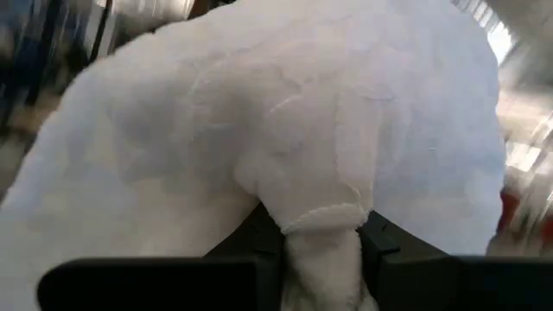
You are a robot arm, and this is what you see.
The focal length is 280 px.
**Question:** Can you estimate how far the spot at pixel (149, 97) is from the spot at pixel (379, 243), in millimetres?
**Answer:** 90 millimetres

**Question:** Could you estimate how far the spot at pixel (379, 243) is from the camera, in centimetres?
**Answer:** 6.3 centimetres

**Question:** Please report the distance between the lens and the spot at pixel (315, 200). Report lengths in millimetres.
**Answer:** 80 millimetres

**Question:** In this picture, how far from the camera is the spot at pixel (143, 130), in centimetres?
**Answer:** 10.5 centimetres

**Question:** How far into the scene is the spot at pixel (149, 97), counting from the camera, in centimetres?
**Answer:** 10.2 centimetres

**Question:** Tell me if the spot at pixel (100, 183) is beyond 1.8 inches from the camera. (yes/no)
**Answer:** yes

